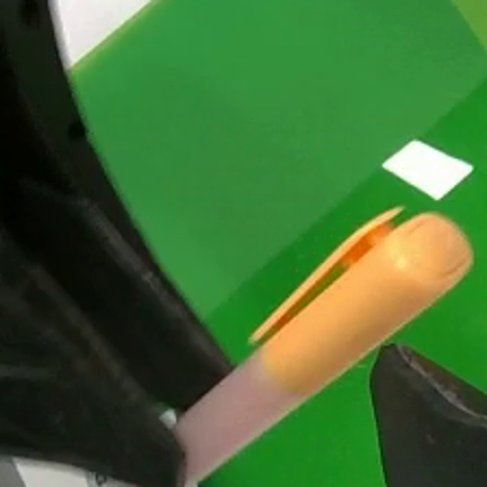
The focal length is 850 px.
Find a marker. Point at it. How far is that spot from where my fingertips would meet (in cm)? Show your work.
Where the fingertips would meet: pixel (140, 362), depth ≈ 14.9 cm
Marker: pixel (340, 316), depth ≈ 15.3 cm
Forward = object depth - fingertip depth = 15.3 - 14.9 = 0.4 cm
Right of the fingertips ≈ 3.6 cm
Down from the fingertips ≈ -0.8 cm
Straight-line distance = sqrt(forward^2 + right^2 + down^2) = sqrt(0.4^2 + 3.6^2 + (-0.8)^2) = 3.7 cm
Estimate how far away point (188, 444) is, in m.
0.189
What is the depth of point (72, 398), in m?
0.190
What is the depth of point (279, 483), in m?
0.335
